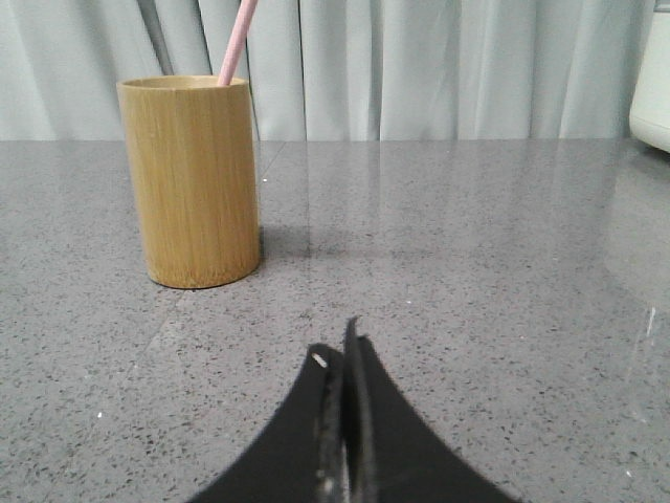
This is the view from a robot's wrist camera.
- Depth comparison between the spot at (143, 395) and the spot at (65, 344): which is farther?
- The spot at (65, 344)
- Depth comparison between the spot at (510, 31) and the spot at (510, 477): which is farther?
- The spot at (510, 31)
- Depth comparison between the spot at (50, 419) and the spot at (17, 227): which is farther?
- The spot at (17, 227)
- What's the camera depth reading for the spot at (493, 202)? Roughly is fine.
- About 49cm
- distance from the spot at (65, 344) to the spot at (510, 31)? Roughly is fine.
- About 63cm
